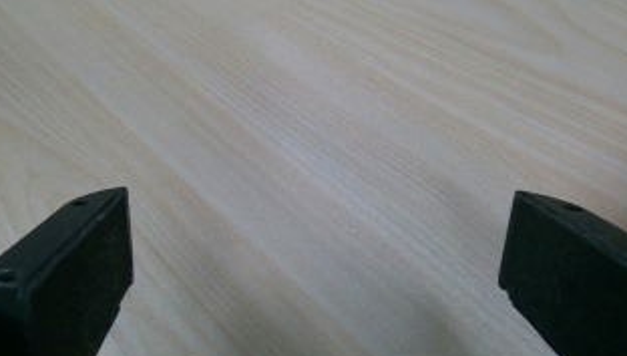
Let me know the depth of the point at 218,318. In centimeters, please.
Looks like 12.3 centimeters.

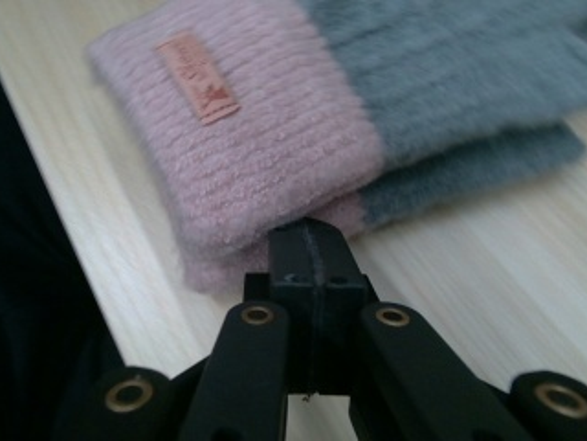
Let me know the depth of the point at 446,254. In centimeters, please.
Looks like 11.9 centimeters.

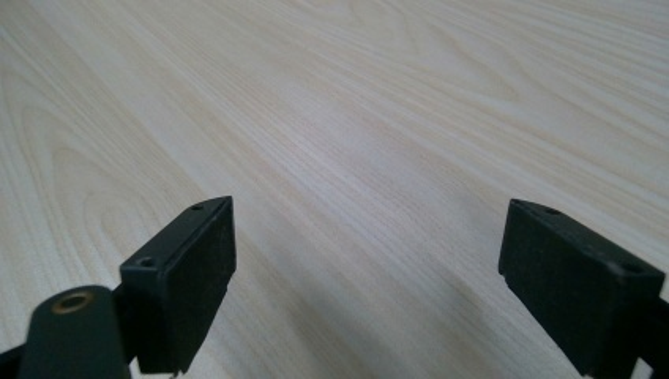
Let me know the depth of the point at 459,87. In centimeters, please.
Looks like 16.6 centimeters.

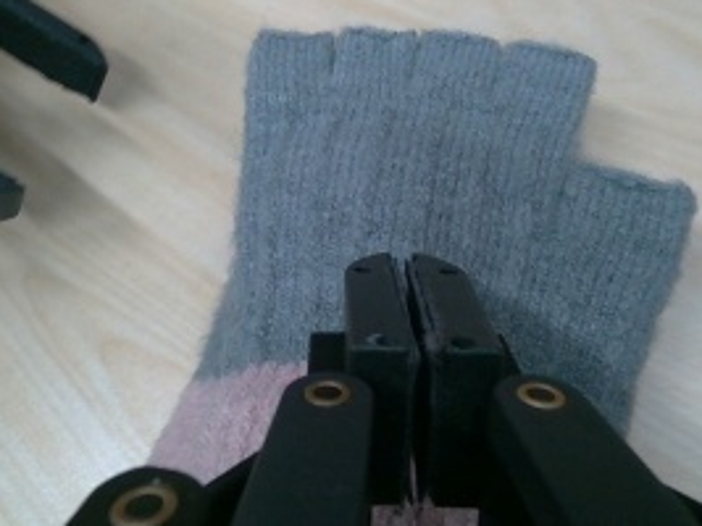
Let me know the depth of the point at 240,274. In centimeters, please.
Looks like 15.5 centimeters.

